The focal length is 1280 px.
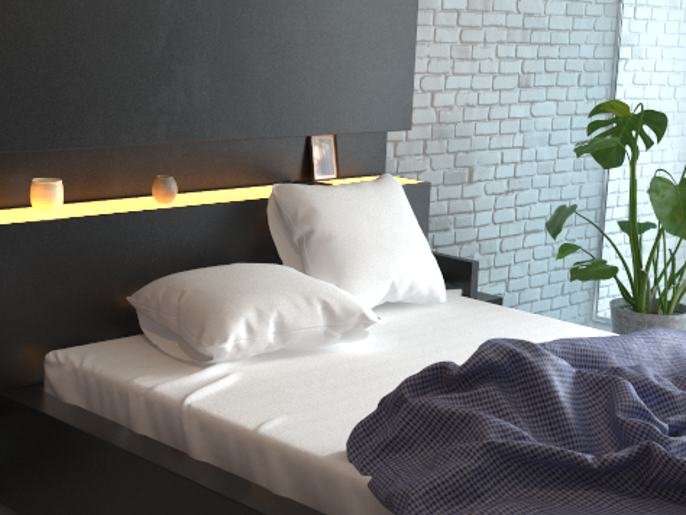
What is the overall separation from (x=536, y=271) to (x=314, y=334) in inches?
88.4

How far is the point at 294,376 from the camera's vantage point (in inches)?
125

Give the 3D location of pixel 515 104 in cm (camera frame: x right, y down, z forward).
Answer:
(69, -61, 512)

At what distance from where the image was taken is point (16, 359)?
331cm

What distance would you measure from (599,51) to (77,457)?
328cm

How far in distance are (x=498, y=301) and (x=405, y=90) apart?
91cm

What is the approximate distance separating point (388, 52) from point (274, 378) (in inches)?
59.6

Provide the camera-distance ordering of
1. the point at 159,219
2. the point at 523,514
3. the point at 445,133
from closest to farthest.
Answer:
the point at 523,514
the point at 159,219
the point at 445,133

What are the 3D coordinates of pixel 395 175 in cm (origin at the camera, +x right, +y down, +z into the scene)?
(19, -30, 468)

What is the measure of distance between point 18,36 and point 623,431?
1818 millimetres

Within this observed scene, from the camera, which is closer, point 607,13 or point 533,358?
point 533,358

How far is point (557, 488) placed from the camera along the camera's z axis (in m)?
2.37

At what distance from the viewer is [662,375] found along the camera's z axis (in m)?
2.96

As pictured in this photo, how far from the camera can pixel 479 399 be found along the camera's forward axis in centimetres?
256

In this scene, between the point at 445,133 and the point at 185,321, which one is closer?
the point at 185,321

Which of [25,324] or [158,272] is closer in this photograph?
[25,324]

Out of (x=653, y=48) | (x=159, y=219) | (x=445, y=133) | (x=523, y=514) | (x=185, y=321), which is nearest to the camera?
(x=523, y=514)

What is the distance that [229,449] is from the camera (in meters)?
2.80

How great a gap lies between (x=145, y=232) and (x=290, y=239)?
50 centimetres

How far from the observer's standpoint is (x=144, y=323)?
11.5 feet

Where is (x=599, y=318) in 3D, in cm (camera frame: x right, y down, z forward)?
(116, 28, 577)

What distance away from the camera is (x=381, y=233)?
3850mm

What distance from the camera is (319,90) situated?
4.07 metres
